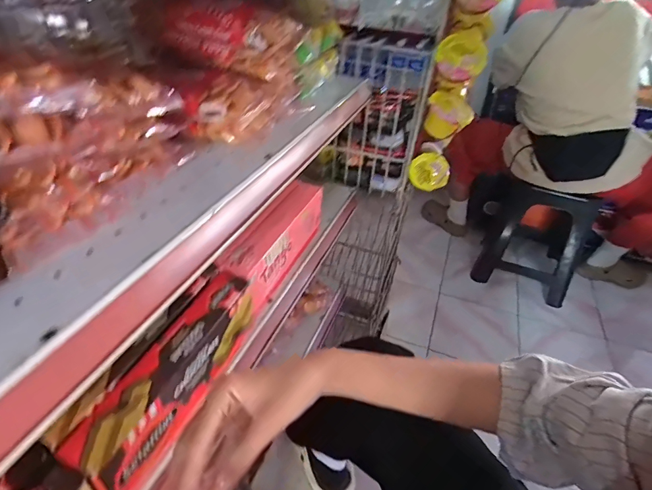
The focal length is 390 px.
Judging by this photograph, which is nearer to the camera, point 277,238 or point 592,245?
point 277,238

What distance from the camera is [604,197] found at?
4.267ft

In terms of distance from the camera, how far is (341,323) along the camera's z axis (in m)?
1.218

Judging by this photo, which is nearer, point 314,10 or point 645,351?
point 314,10

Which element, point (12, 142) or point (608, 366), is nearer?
point (12, 142)

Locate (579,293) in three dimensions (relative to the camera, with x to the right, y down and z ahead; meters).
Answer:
(0.996, 0.190, 1.535)

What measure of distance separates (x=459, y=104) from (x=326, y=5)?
266 millimetres

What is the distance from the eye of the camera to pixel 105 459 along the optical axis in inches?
10.75

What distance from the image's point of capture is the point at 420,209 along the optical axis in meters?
1.874

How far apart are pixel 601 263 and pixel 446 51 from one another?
1380mm

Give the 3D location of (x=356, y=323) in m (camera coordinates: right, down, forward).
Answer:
(0.097, 0.248, 1.230)

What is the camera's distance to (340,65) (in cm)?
64.7

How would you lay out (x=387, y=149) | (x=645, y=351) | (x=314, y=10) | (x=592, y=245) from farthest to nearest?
(x=592, y=245) → (x=645, y=351) → (x=387, y=149) → (x=314, y=10)

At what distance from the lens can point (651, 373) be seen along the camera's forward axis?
49.76 inches

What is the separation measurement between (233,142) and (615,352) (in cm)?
147.2

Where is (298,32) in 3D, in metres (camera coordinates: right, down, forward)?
(-0.031, -0.238, 0.438)

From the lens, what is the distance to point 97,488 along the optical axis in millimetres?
271

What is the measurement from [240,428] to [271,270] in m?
0.218

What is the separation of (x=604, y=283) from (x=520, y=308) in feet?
1.318

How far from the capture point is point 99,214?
0.926ft

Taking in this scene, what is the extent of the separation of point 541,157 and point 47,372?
4.652 ft

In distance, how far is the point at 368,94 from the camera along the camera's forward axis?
0.631m

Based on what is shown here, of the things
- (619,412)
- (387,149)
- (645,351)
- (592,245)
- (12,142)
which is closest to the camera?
(12,142)
